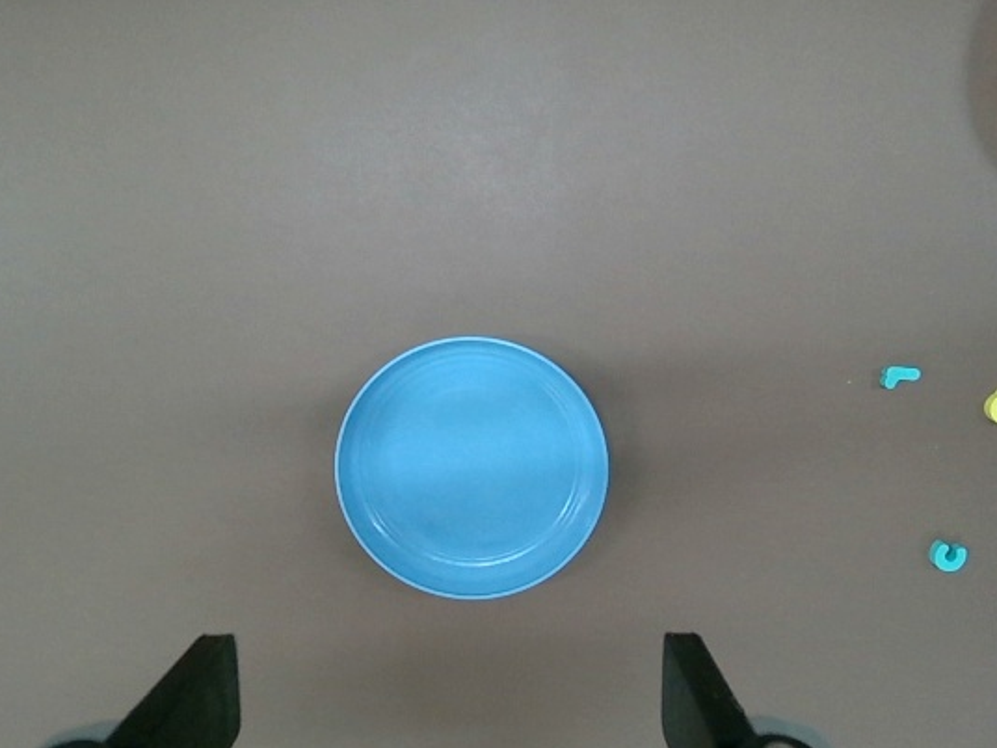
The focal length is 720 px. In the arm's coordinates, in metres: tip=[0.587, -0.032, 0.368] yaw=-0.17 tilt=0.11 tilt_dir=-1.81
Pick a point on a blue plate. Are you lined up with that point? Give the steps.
Blue plate: pixel (469, 451)
Going straight down, the gripper lands at: (488, 363)
Gap right in the picture: about -0.015 m
Gap up in the picture: about -0.067 m
Picture right, in the arm's axes = (cos(yaw), sin(yaw)) = (cos(-0.17), sin(-0.17)) = (0.986, -0.169)
Picture up, in the arm's axes = (-sin(yaw), cos(yaw)) = (0.169, 0.986)
Move = gap right * picture right + gap up * picture up = -0.015 * (0.986, -0.169) + (-0.067) * (0.169, 0.986) = (-0.026, -0.064) m
Target = tip + move = (0.587, -0.032) + (-0.026, -0.064) = (0.561, -0.096) m
Distance to move = sqrt((-0.026)^2 + (-0.064)^2) = 0.069 m
Lined up (within 0.02 m)? 0.069 >= 0.02, so no
